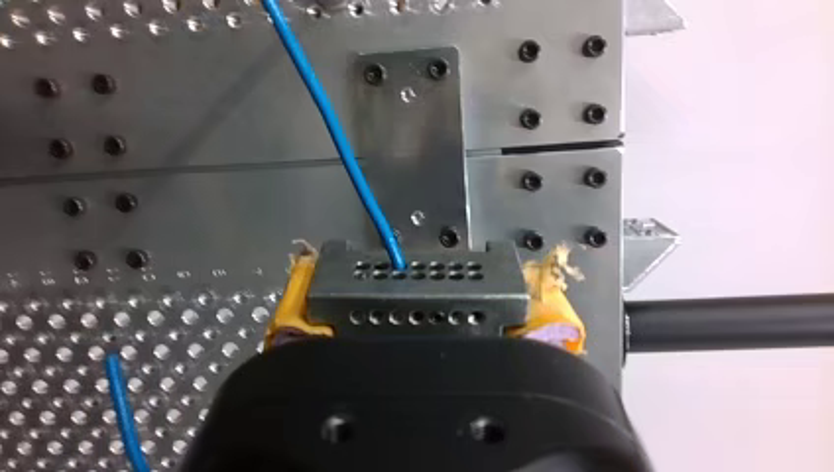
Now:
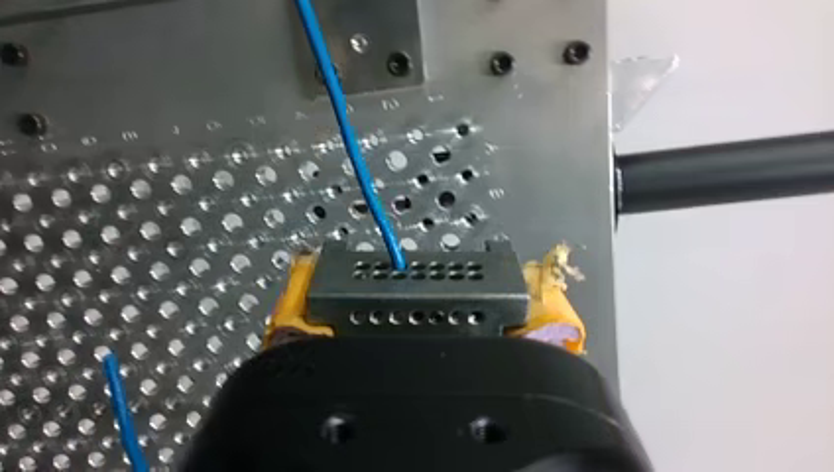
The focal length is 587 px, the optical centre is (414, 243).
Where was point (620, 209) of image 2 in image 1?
[628, 349]
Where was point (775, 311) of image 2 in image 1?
[756, 438]
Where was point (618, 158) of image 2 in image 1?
[627, 305]
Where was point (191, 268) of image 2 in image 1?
hidden
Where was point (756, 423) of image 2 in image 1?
out of view
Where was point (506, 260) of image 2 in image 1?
on the gripper
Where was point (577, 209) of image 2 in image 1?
[591, 356]
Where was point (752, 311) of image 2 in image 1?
[736, 437]
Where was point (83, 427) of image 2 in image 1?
out of view
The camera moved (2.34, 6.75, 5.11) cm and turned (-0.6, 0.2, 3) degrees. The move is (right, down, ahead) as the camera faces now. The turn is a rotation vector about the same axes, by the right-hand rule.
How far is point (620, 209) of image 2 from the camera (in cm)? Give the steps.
In image 1: (628, 349)
Lens distortion: small
With the camera's turn undone = (628, 349) rotated by (0.6, -0.2, -3) degrees = (630, 331)
Parallax in y = 331 − 209 = 122 px
Pixels from centre = 331 − 243 = 88 px
Depth = (focal length × move down − pixels from centre × move ahead) / parallax = (587 × 6.75 − 88 × 5.11) / 122 = (3962.25 − 449.68) / 122 = 3512.57 / 122 = 28.8 cm
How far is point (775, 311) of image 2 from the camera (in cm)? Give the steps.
In image 1: (756, 438)
Lens distortion: small
With the camera's turn undone = (756, 438) rotated by (0.6, -0.2, -3) degrees = (762, 413)
Parallax in y = 413 − 311 = 102 px
Pixels from centre = 413 − 243 = 170 px
Depth = (focal length × move down − pixels from centre × move ahead) / parallax = (587 × 6.75 − 170 × 5.11) / 102 = (3962.25 − 868.7) / 102 = 3093.55 / 102 = 30.3 cm
